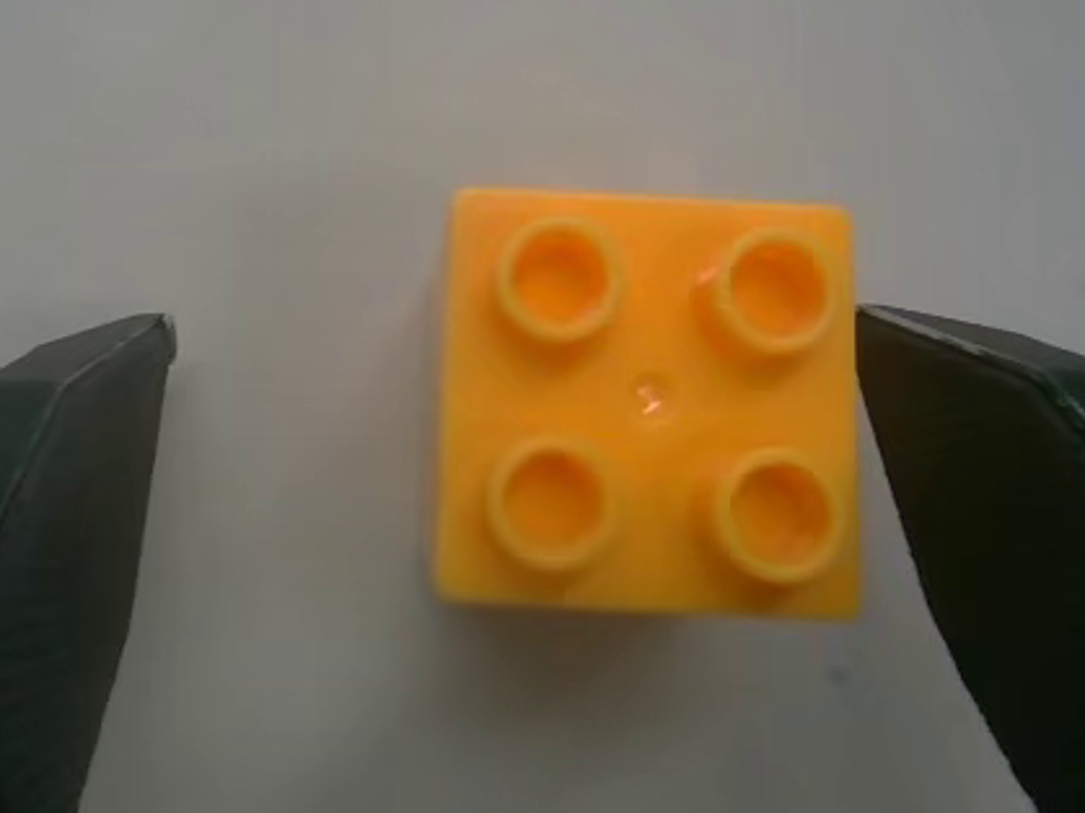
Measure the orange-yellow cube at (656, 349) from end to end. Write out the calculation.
Actual size ≈ 3.4 cm
Edges: (645, 609), (663, 197)
Size in the image = √((663 − 645)² + (609 − 197)²) = 412 px
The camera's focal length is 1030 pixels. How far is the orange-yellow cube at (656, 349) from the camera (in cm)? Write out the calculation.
Distance = focal length × actual size ÷ size in the image = 1030 × 3.4 ÷ 412 = 8.5 cm
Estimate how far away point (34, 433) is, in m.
0.069
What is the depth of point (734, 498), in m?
0.082
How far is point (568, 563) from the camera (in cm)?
7.9
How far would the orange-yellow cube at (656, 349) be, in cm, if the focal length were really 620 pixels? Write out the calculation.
Distance = focal length × actual size ÷ size in the image = 620 × 3.4 ÷ 412 = 5.1 cm
